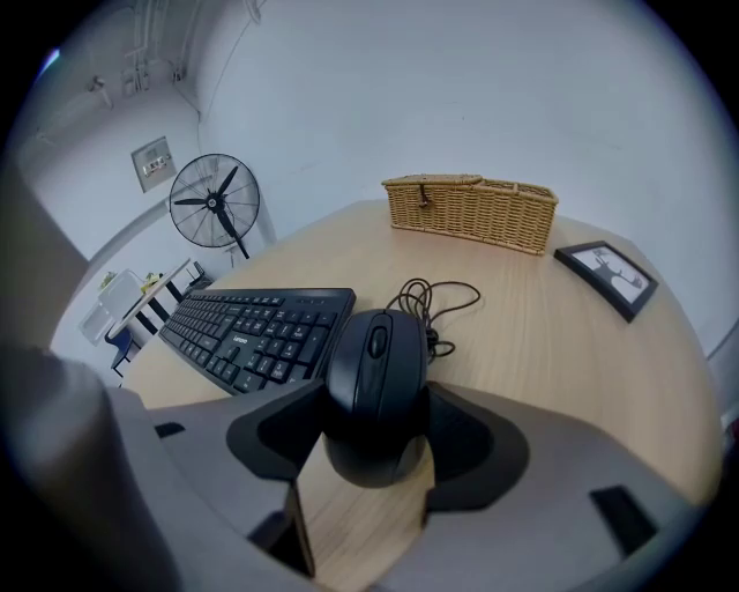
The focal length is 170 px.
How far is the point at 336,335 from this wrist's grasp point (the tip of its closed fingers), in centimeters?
5.4

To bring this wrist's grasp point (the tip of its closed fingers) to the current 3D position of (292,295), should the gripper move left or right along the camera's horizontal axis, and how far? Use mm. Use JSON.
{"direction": "left", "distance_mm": 90}

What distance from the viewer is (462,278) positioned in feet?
0.65

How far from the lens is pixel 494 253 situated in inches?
8.83

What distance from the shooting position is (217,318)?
7.57 inches

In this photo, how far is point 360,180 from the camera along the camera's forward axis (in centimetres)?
65.2

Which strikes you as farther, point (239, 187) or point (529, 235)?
point (239, 187)

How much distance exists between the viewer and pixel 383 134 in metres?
0.47

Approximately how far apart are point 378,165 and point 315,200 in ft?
1.50

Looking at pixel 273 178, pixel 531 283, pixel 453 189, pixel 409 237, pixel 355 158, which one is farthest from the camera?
pixel 273 178

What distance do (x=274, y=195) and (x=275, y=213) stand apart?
0.17 metres

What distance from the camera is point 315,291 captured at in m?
0.19

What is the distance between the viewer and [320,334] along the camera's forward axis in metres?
0.15

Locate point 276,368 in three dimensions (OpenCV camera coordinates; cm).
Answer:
(-8.0, 5.9, 12.7)

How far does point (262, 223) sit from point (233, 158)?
0.65 m

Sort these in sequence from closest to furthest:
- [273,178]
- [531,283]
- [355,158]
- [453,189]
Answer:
1. [531,283]
2. [453,189]
3. [355,158]
4. [273,178]

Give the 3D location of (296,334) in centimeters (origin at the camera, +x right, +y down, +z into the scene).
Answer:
(-7.1, 3.5, 15.0)

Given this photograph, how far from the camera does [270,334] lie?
156mm

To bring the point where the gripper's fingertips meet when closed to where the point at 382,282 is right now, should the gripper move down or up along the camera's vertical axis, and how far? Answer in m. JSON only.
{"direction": "up", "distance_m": 0.071}

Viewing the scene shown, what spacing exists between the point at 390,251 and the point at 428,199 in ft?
0.39

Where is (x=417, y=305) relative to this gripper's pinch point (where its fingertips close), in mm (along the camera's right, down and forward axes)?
(52, -44, 70)

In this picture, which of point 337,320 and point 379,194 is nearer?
point 337,320

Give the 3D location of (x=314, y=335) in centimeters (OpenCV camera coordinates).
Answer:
(-5.1, 3.4, 14.6)

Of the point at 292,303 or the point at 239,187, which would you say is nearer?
the point at 292,303

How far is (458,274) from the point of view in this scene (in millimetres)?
203

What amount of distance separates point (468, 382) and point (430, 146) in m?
0.63

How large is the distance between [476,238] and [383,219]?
0.24 metres
